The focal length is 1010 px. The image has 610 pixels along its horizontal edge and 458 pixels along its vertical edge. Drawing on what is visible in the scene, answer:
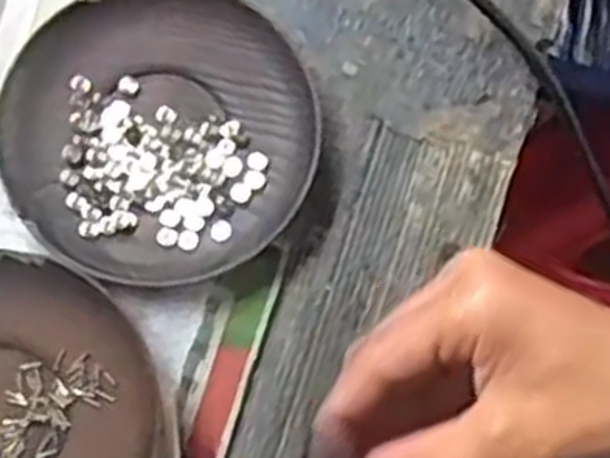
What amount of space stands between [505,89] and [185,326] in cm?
15.4

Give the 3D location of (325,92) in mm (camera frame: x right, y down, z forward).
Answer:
(8, -53, 397)

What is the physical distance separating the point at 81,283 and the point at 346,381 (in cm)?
10.7

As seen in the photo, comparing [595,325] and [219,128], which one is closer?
[595,325]

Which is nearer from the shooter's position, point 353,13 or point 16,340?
point 16,340

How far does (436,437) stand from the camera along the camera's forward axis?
30.7 cm

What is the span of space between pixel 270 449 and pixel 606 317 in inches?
5.20

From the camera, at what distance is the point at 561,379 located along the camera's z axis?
305 mm

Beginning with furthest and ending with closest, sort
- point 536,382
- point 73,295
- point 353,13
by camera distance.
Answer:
point 353,13 > point 73,295 > point 536,382

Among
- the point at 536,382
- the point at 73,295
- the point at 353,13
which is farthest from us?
the point at 353,13

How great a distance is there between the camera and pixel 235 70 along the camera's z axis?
386 mm

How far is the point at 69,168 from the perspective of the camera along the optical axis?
37.7cm

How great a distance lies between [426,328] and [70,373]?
0.13 m

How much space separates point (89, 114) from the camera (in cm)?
38.2

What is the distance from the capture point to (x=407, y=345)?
12.29 inches

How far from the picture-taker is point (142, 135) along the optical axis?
381mm

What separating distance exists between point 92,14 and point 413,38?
0.12 m

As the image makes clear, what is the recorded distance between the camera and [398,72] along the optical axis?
39.9cm

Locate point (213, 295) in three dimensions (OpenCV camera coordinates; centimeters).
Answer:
(-3.5, 2.5, 38.0)

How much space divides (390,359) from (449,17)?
0.508 ft

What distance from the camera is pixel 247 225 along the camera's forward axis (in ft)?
1.23

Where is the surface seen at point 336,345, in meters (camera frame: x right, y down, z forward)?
(0.012, 0.044, 0.382)

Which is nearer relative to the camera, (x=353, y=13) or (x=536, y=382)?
(x=536, y=382)
